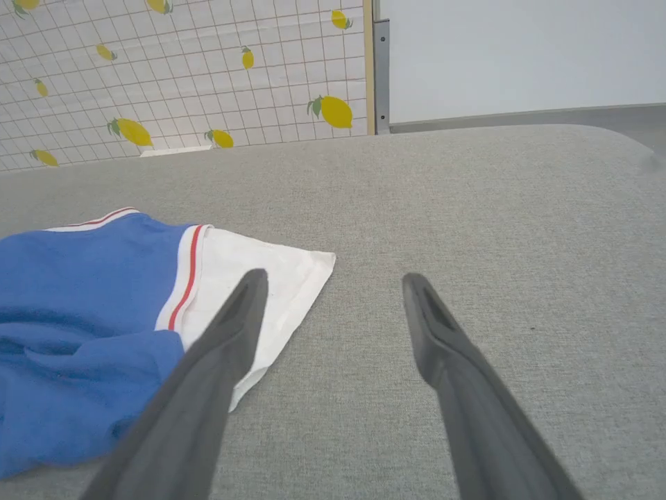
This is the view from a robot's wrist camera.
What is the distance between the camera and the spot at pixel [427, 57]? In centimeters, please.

86.4 cm

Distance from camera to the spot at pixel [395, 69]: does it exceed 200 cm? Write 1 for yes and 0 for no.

0

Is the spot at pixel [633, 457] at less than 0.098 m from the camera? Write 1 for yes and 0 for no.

0

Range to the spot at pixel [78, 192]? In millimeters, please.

379 mm

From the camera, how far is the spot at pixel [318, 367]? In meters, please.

0.207 m

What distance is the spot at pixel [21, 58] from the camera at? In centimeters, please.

72.8 cm

